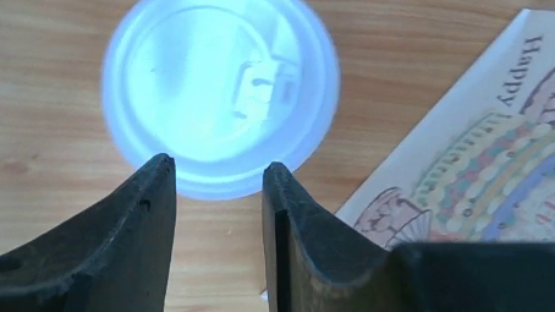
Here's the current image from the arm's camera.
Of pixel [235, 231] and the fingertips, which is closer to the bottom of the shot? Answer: Pixel [235, 231] is nearer the bottom of the shot than the fingertips.
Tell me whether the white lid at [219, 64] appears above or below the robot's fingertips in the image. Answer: In the image, the white lid at [219, 64] is above the robot's fingertips.
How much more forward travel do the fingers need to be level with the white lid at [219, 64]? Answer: 6.8 cm in the pointing direction.
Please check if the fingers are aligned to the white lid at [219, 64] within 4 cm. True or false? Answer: true
